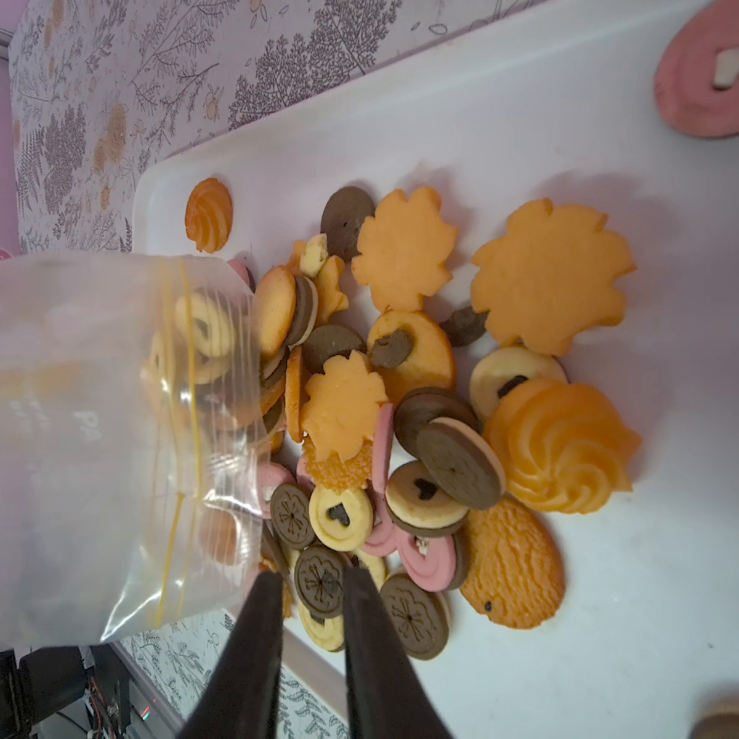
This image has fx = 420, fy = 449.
Q1. How far the fingers are from the white tray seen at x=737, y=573, in cm?
A1. 11.6 centimetres

